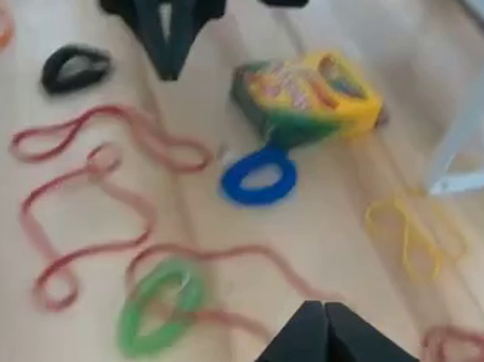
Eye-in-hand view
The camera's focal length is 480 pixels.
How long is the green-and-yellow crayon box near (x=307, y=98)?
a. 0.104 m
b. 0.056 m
a
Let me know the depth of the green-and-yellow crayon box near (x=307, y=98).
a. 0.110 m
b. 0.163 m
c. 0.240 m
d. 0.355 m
d
